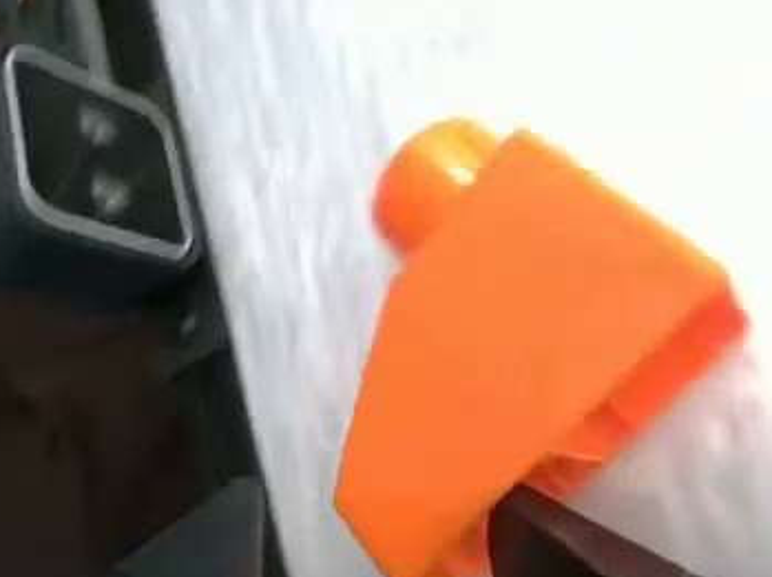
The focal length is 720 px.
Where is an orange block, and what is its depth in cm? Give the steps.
Position in the image: (562, 312)
Opposite edges: (344, 460), (618, 197)
Size in the image = √((618 − 344)² + (460 − 197)²) = 380 px
Physical size ≈ 5.5 cm
Distance = focal length × physical size / size in the image = 720 × 5.5 / 380 = 10.4 cm
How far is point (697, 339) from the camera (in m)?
0.103
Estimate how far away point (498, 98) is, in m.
0.139
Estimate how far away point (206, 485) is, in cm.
16.6
